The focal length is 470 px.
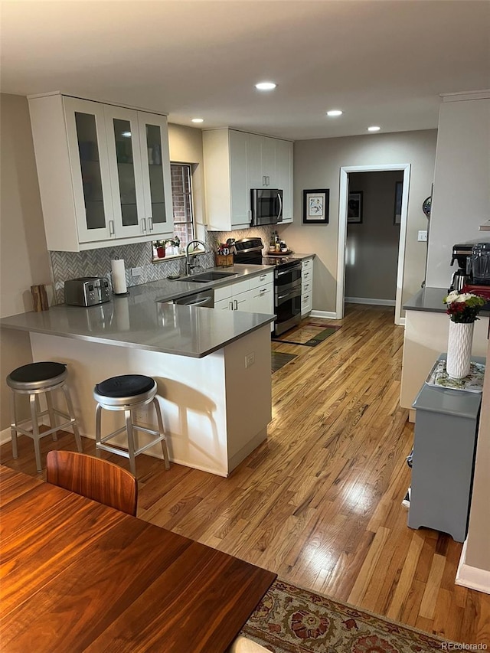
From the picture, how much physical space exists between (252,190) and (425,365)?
10.2 ft

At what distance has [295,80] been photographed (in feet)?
9.55

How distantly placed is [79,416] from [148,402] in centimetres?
96

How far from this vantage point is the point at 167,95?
10.7ft

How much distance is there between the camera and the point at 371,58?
248cm

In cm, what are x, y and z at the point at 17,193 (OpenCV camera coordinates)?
(-158, -93, 324)

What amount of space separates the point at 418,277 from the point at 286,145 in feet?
8.07

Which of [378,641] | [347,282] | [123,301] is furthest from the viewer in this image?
[347,282]

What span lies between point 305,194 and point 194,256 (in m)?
2.21

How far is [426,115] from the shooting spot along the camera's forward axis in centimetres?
448

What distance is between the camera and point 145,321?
311 centimetres

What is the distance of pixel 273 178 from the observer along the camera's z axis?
598 centimetres

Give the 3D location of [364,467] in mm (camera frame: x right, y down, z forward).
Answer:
(770, 911, 3018)

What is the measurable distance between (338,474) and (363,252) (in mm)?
5228

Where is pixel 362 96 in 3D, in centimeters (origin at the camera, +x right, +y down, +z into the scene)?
(88, -171, 348)

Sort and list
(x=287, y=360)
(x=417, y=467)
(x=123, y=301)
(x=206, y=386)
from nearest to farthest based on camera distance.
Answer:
(x=417, y=467) < (x=206, y=386) < (x=123, y=301) < (x=287, y=360)

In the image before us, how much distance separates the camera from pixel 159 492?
9.12ft

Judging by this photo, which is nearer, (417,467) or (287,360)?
(417,467)

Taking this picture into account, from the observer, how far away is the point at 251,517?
2559mm

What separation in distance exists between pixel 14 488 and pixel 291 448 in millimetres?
2053

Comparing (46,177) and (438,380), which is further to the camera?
(46,177)

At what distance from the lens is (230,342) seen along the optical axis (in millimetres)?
2645
